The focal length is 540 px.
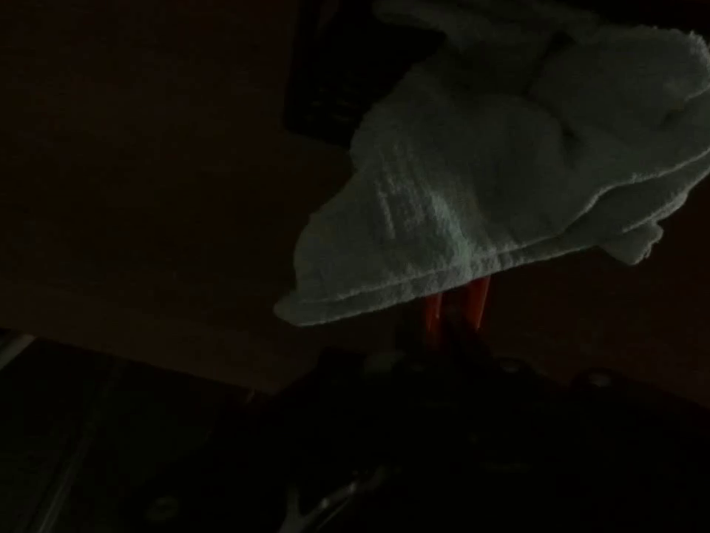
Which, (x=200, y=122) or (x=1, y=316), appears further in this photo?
(x=1, y=316)

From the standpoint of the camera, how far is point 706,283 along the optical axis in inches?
14.99

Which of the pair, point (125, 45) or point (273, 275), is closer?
point (125, 45)

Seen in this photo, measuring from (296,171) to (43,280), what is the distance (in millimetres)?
268

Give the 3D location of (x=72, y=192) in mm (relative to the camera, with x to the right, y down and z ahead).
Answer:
(-220, -57, 413)

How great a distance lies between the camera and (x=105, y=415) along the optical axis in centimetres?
99.3

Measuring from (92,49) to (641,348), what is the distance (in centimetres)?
44.5

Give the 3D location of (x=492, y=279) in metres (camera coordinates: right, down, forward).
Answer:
(0.102, 0.010, 0.407)

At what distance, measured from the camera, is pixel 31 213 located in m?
0.431

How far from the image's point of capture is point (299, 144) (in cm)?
36.3

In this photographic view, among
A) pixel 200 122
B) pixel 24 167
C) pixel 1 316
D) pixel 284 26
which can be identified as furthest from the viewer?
pixel 1 316

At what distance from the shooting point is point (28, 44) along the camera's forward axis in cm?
34.7

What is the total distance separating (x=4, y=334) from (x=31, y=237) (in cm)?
71.7

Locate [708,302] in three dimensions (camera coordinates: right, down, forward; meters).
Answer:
(0.247, 0.025, 0.389)

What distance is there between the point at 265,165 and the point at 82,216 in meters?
0.166

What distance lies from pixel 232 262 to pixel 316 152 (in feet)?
0.405

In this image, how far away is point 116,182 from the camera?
402 mm

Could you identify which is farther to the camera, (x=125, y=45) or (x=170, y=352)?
(x=170, y=352)

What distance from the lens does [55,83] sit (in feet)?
1.182

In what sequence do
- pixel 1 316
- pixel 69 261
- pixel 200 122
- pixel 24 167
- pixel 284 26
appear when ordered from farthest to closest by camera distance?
1. pixel 1 316
2. pixel 69 261
3. pixel 24 167
4. pixel 200 122
5. pixel 284 26

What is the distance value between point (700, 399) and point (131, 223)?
18.64 inches

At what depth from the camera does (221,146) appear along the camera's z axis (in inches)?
14.64

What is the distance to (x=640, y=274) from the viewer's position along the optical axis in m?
0.385
